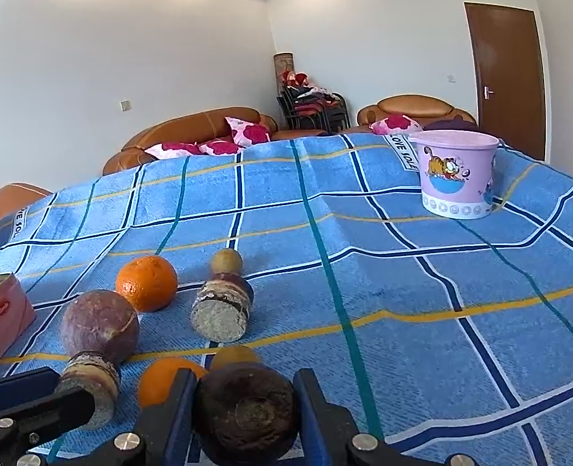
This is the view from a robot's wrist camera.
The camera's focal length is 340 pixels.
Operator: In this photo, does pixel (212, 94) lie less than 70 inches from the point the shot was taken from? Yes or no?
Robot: no
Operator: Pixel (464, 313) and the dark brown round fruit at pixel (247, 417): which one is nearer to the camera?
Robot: the dark brown round fruit at pixel (247, 417)
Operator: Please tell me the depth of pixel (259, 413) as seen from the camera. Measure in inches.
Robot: approx. 3.7 inches
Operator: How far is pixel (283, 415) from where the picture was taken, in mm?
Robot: approx. 93 millimeters
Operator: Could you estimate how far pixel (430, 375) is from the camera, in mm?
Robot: approx. 142 millimeters
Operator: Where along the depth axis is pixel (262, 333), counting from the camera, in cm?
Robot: approx. 18.6 centimeters
